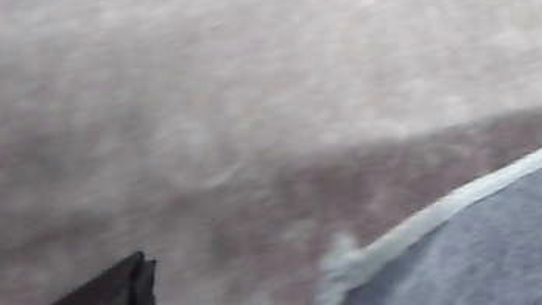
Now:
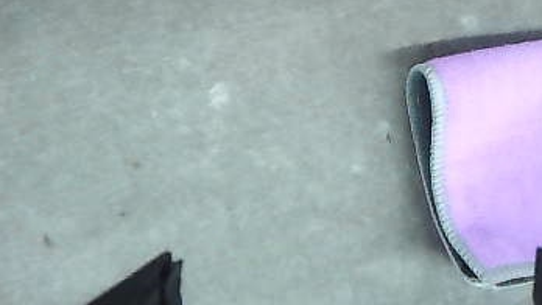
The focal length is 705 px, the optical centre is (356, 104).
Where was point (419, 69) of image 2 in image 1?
out of view
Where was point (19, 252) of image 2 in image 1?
out of view
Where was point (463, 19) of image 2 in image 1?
out of view
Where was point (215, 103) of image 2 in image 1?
out of view
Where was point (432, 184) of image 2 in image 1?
out of view
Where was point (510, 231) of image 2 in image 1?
out of view
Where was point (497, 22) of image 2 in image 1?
out of view
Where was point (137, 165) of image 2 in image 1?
out of view
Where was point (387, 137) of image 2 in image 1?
out of view
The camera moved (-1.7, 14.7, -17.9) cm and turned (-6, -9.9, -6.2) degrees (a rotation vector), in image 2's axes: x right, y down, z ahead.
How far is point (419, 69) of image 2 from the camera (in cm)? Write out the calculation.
In image 1: out of view, so can't triangulate
Estimated depth ≈ 31.4 cm
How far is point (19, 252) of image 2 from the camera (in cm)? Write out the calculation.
In image 1: out of view, so can't triangulate
Estimated depth ≈ 27.0 cm
